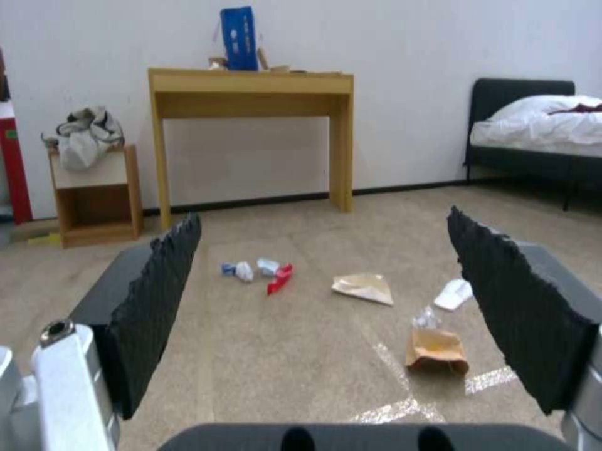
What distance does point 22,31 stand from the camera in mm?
1981

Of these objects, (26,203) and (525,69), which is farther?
(525,69)

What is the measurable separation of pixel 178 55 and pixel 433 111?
7.544 feet

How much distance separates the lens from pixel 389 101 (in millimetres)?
2794

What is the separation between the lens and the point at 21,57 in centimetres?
200.2

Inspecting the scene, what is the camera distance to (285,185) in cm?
264.7

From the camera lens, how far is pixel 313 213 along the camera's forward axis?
2364 mm

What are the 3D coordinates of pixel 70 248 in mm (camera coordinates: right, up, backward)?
(-1384, -102, -1814)

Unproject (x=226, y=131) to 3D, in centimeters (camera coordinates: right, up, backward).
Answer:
(-60.7, 56.4, -244.2)

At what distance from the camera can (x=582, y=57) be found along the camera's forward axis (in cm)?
340.2

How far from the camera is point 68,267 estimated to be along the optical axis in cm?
158.4

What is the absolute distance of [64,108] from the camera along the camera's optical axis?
2.107m

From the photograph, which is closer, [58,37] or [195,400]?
[195,400]

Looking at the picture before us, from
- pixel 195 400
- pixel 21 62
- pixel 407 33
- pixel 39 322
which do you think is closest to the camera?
pixel 195 400

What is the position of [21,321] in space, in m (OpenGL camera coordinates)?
(-1.074, -0.276, -1.163)

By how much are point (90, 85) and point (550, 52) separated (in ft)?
14.220

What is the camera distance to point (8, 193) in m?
2.237

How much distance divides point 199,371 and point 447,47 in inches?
119.77

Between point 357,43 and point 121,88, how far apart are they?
6.155ft

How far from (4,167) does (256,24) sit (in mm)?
1982

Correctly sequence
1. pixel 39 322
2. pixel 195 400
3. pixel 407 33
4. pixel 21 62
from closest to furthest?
1. pixel 195 400
2. pixel 39 322
3. pixel 21 62
4. pixel 407 33

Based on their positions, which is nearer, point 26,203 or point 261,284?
point 261,284

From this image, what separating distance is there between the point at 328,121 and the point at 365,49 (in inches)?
22.39
